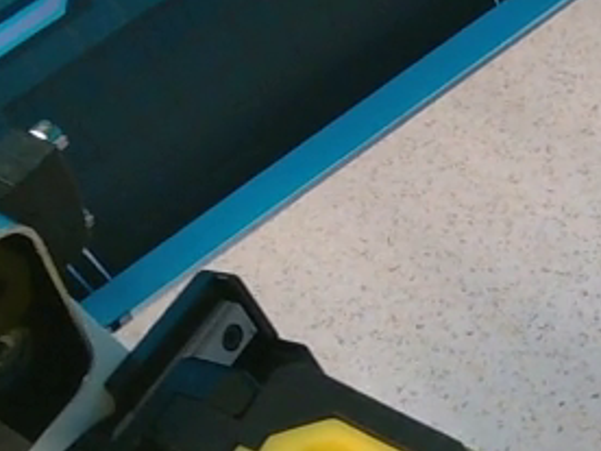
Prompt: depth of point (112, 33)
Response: 25.8 inches, roughly.

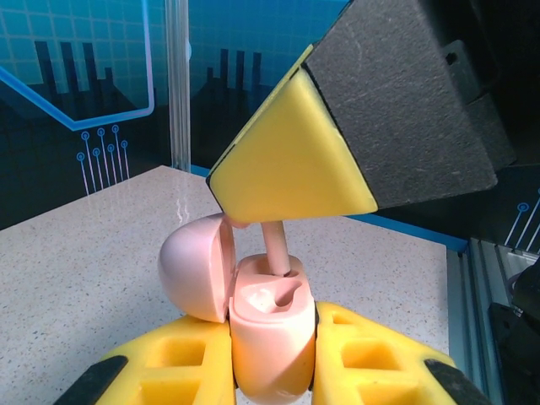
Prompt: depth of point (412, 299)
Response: 19.0 inches, roughly.

